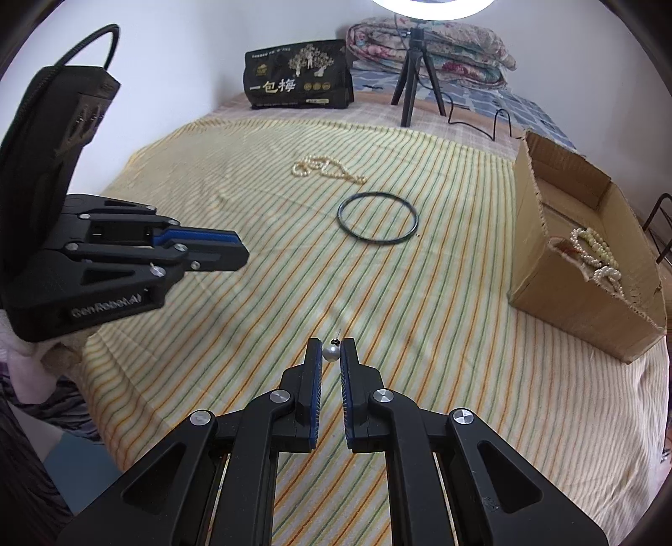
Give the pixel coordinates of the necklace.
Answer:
(325, 168)

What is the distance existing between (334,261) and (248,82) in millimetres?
517

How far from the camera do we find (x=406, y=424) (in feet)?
0.21

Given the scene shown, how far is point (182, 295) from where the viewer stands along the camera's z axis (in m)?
0.18

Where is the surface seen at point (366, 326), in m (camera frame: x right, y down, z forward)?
(0.023, 0.029, 0.160)

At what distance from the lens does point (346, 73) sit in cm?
38.3

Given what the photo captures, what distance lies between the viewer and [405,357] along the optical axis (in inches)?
5.72

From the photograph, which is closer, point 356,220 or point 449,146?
point 356,220

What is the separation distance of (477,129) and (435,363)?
1.416 ft

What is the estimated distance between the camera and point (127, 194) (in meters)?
0.30

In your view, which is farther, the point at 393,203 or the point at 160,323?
the point at 393,203

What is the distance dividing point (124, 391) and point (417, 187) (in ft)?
1.04

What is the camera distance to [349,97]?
43.2 centimetres

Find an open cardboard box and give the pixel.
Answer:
[579,294]

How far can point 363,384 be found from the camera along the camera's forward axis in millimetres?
88

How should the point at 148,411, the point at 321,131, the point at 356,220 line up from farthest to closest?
the point at 321,131 > the point at 356,220 > the point at 148,411

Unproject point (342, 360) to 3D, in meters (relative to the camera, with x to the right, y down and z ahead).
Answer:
(0.005, 0.033, 0.103)

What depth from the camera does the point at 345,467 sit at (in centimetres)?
10.9

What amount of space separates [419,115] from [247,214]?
38.5 cm
